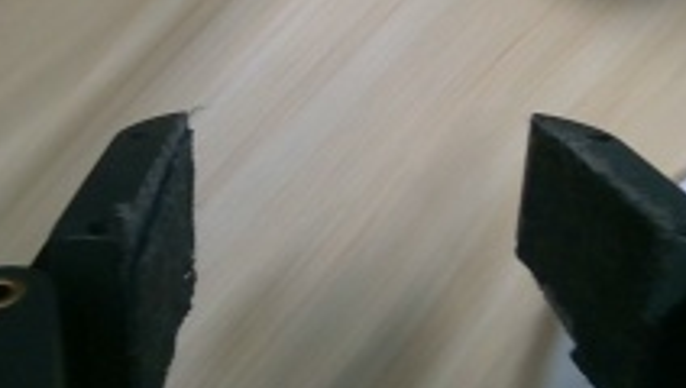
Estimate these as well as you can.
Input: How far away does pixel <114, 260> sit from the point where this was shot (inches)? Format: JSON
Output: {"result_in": 2.7}
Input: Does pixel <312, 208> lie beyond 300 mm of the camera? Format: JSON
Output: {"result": false}
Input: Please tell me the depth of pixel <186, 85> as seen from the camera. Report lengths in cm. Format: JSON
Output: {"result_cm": 14.6}
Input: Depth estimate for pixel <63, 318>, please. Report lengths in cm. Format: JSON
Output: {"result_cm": 7.1}
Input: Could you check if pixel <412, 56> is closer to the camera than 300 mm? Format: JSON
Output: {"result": true}
